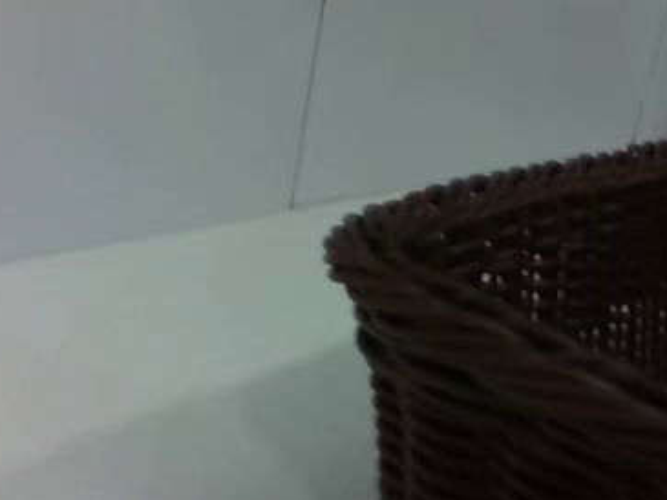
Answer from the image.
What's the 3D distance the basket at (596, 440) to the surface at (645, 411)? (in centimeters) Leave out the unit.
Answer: 1.1
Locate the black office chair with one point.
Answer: not in the image
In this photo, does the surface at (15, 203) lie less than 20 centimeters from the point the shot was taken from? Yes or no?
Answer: no
